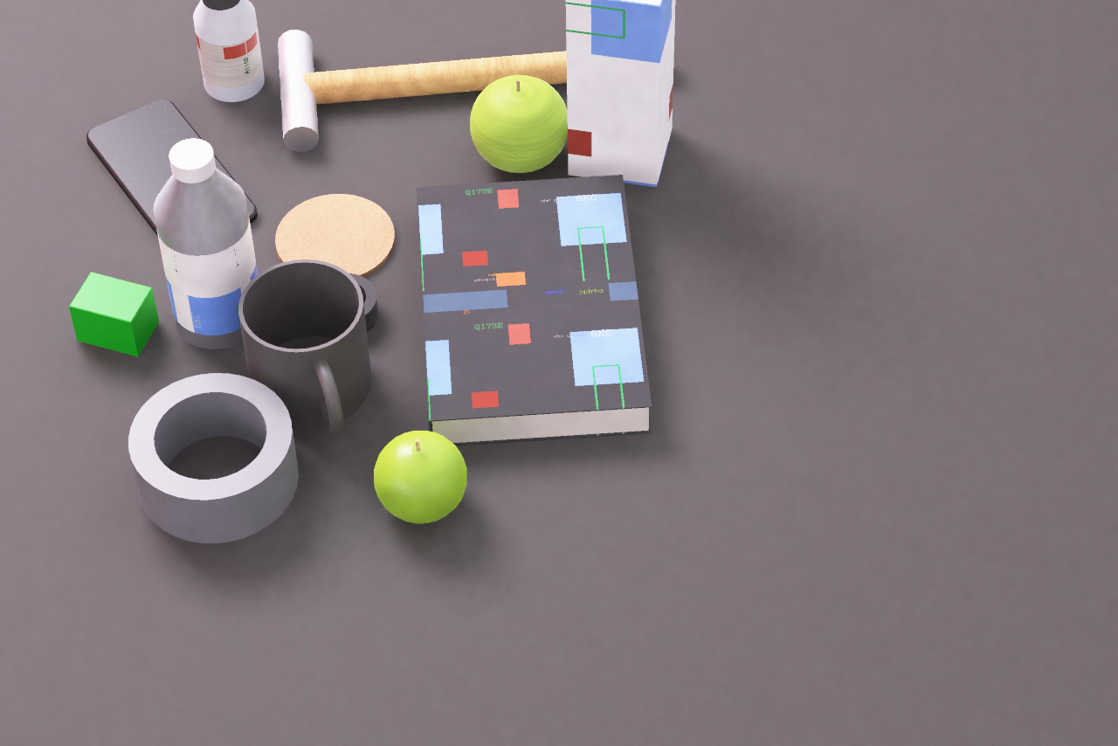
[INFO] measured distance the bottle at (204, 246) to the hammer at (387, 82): 0.29 metres
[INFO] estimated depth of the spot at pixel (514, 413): 1.76 metres
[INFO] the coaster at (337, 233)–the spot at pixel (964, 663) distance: 0.57 metres
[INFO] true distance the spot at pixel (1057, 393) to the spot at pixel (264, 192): 0.61 metres
